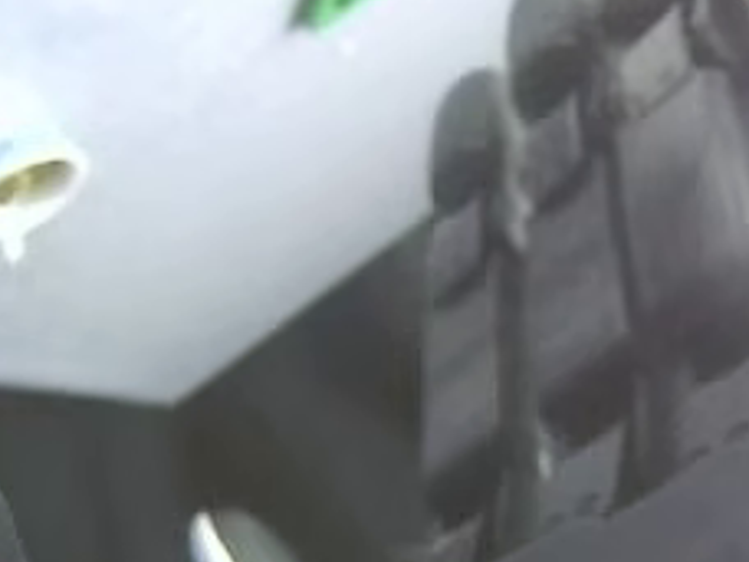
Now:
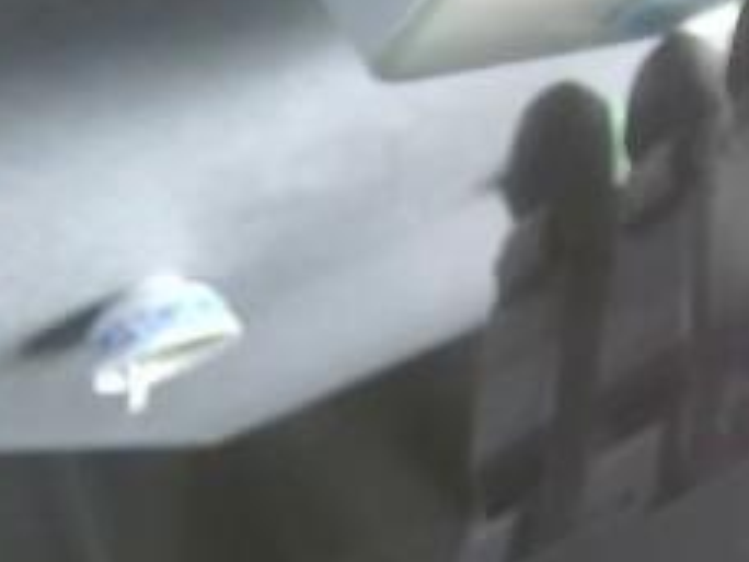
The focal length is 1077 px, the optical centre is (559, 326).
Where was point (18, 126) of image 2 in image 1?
out of view
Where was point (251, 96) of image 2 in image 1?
out of view
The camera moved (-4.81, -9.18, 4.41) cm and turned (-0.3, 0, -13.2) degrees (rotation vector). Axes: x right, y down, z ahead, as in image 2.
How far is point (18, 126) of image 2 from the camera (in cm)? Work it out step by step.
In image 1: out of view, so can't triangulate
Depth by eye ≈ 17.9 cm
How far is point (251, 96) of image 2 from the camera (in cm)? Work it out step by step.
In image 1: out of view, so can't triangulate
Depth by eye ≈ 21.1 cm
